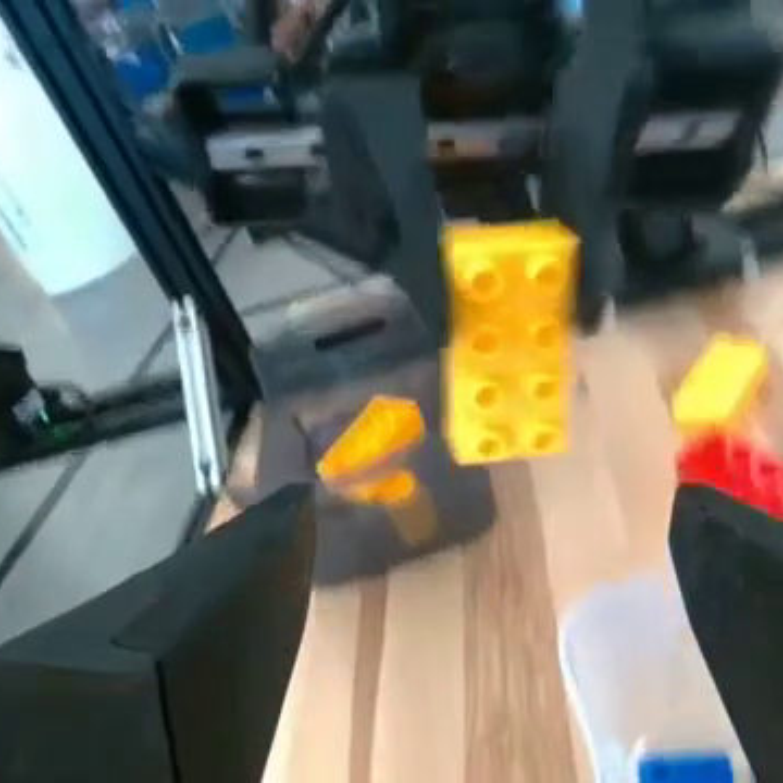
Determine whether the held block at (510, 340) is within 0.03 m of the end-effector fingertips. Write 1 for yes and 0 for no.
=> 0
